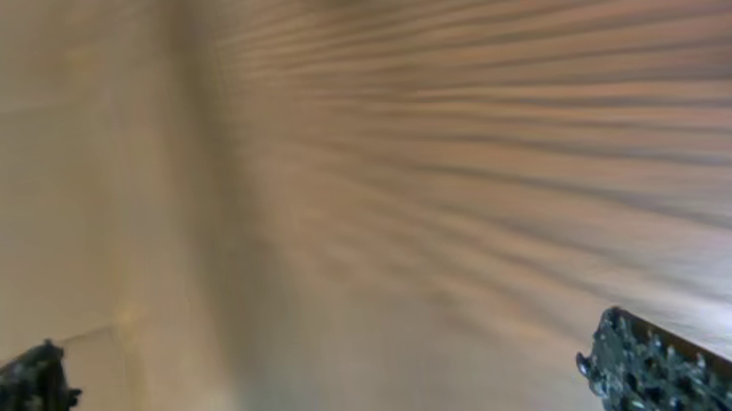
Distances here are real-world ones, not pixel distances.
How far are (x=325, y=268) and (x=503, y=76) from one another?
15.2 cm

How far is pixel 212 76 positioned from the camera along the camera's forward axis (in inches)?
13.97

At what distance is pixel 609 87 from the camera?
0.145m

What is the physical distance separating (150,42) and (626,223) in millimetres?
431

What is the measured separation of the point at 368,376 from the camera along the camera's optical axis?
0.272 metres

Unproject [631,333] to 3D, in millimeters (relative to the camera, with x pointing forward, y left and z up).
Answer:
(88, -42, -20)

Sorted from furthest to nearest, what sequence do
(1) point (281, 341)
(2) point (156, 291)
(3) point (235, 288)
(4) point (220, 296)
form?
1. (2) point (156, 291)
2. (4) point (220, 296)
3. (3) point (235, 288)
4. (1) point (281, 341)

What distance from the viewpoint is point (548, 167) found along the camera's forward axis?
16.4cm

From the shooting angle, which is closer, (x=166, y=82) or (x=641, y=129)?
(x=641, y=129)

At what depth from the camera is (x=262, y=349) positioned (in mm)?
382

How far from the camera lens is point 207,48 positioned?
0.350 metres

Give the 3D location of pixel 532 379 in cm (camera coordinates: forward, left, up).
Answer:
(18.7, -5.6, -5.9)

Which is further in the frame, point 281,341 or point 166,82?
point 166,82

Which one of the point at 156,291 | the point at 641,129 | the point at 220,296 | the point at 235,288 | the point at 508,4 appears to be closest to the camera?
the point at 641,129

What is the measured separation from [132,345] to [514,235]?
2.802 feet

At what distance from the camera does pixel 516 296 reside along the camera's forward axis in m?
0.185

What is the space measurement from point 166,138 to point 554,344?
1.314 ft

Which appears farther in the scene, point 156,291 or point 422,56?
point 156,291

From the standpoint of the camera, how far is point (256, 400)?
0.415 metres

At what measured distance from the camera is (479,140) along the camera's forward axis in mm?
183

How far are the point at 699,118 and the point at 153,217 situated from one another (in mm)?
538

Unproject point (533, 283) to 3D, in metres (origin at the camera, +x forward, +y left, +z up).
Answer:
(0.178, -0.054, -0.025)

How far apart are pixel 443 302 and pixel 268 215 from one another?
0.148m
